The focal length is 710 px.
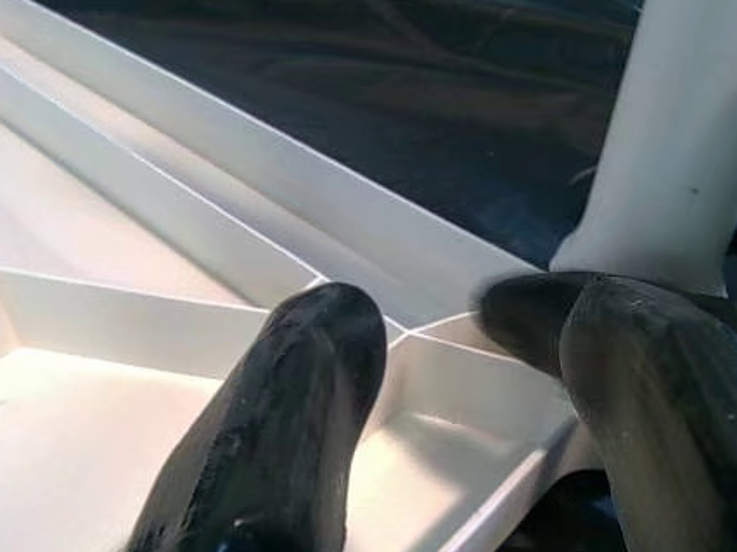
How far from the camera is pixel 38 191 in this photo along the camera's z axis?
267mm

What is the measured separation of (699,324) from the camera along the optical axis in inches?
2.78

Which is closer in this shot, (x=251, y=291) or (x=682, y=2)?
(x=682, y=2)

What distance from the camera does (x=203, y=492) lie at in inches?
2.43

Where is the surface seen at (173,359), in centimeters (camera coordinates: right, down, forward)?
(-5.2, 2.2, 19.3)

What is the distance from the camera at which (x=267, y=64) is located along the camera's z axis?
398 mm

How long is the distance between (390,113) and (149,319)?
0.655 ft

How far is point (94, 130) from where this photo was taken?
0.257 metres

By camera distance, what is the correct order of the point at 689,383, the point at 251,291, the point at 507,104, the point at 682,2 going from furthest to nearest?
1. the point at 507,104
2. the point at 251,291
3. the point at 682,2
4. the point at 689,383

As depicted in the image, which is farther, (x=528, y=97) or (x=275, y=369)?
(x=528, y=97)

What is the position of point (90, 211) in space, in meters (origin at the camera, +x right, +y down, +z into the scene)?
(-0.098, -0.023, 0.256)

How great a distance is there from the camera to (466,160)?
31.3cm

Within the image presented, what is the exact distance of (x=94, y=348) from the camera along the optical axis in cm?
19.9

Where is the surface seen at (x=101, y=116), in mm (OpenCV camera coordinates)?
(-116, -70, 317)

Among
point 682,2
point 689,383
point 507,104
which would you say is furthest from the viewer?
point 507,104

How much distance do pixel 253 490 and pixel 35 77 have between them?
1.113 feet

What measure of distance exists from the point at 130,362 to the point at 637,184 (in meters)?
0.142

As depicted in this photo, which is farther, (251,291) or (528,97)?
(528,97)

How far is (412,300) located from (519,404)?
2.50 inches

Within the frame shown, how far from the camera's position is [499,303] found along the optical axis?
0.183 metres

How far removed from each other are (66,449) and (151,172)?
0.097m

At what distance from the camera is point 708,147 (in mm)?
157

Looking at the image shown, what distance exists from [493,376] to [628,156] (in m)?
0.063
